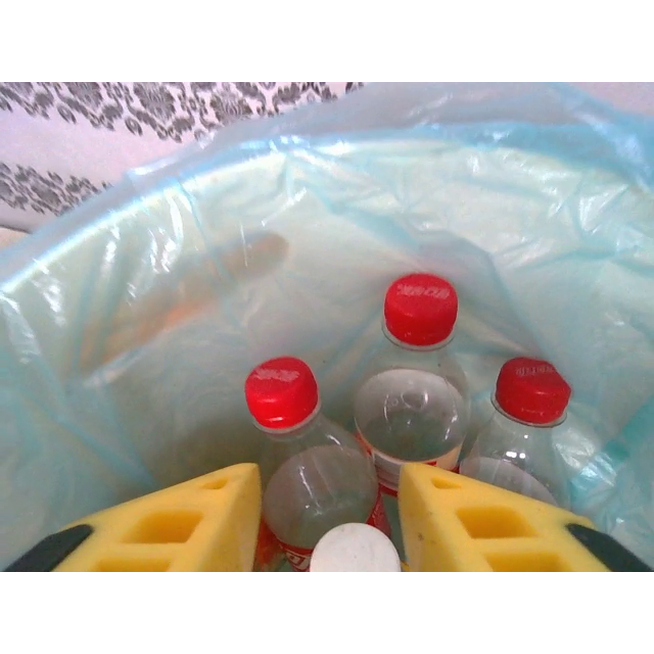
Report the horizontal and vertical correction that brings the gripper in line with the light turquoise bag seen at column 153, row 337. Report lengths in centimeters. left 5.8 cm, then up 1.2 cm
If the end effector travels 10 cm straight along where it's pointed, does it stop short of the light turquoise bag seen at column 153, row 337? no
